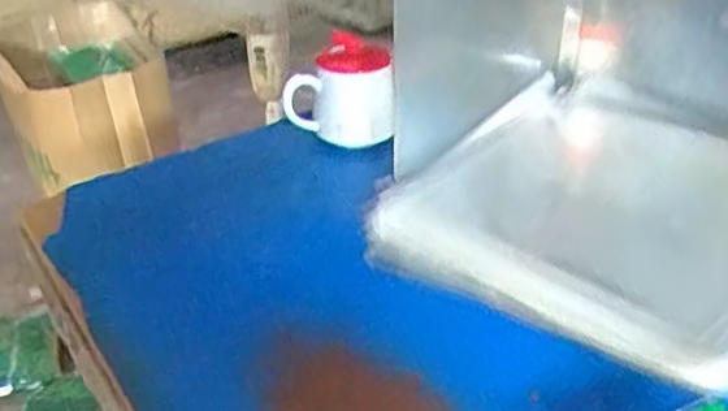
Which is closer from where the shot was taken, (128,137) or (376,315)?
(376,315)

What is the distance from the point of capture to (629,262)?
2.566ft

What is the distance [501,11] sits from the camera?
0.716 meters

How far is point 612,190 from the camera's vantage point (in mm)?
791

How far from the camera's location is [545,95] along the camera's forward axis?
31.36 inches

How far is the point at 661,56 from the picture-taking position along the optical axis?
29.31 inches

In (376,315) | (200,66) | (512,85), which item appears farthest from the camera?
(200,66)

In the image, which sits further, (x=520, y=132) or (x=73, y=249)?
(x=520, y=132)

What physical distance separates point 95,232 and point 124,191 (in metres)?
0.057

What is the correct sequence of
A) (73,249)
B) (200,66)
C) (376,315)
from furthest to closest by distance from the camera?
(200,66) → (73,249) → (376,315)

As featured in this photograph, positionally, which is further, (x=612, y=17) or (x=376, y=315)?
(x=612, y=17)

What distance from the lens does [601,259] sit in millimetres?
774

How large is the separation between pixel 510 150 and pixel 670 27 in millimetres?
198

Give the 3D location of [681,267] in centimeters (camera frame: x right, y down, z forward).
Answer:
(33.7, 6.5, 77.3)

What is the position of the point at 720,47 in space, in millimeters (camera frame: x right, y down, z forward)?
(346, -153, 707)

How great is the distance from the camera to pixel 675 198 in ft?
2.511

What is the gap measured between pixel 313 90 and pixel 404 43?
0.437ft

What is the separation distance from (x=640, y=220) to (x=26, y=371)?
3.792ft

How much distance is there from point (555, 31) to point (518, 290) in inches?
12.24

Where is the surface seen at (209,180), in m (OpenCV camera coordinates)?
(-0.148, -0.024, 0.702)

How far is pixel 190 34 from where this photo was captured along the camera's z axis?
170.2 centimetres

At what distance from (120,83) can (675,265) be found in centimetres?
79.7

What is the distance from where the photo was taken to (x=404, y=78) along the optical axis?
657 millimetres
